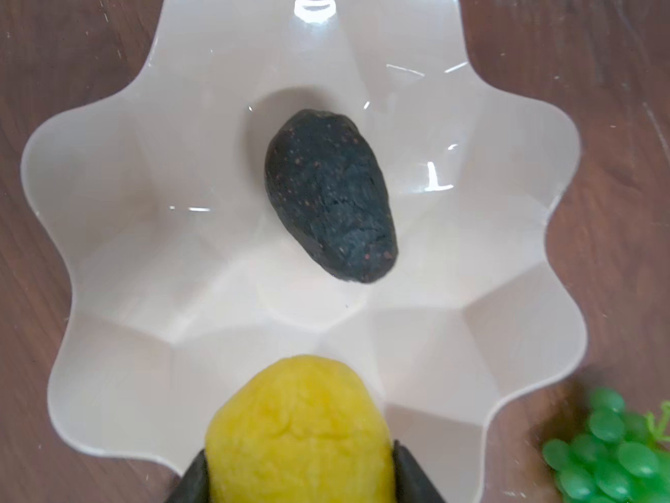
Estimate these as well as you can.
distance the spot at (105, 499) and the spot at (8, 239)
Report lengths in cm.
Looks like 15 centimeters.

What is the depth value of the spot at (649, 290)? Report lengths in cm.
About 28 centimeters.

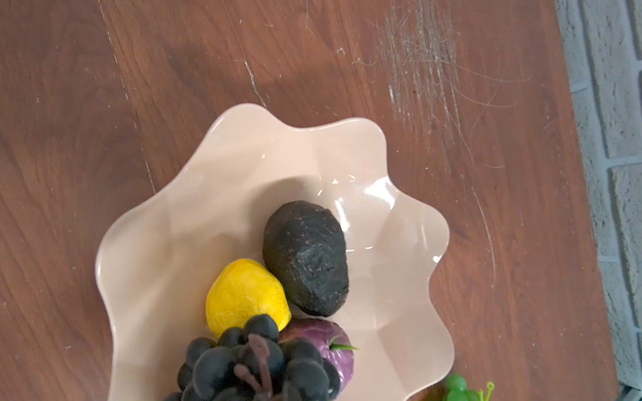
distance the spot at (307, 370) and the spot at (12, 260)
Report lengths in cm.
Looks like 19 centimeters.

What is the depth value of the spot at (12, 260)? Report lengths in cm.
About 16 centimeters.

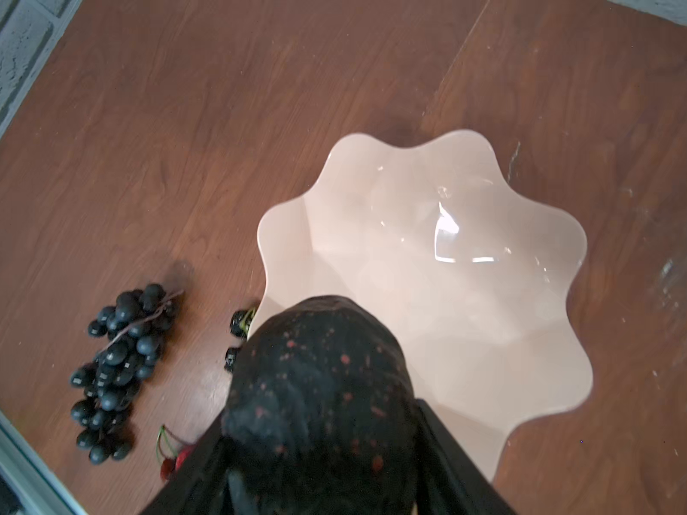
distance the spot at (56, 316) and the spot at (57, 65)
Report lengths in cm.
Looks like 34 centimeters.

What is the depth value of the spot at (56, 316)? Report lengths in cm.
About 34 centimeters.

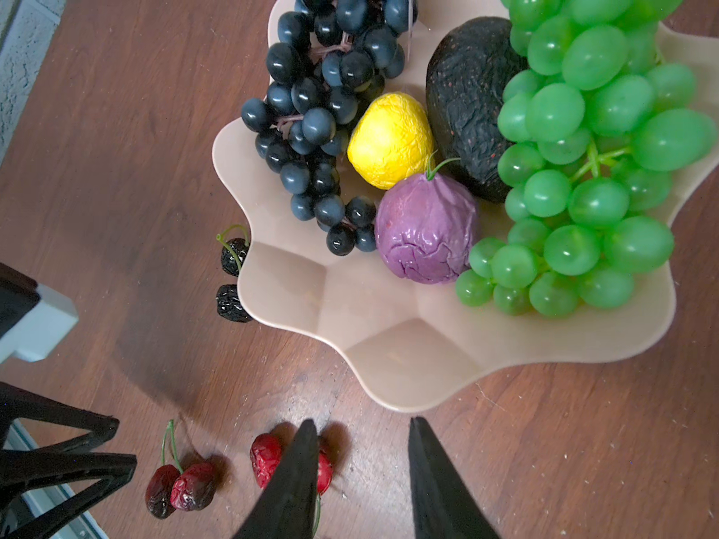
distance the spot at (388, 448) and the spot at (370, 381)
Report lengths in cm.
Looks like 8 centimeters.

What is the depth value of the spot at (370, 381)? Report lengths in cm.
About 14 centimeters.

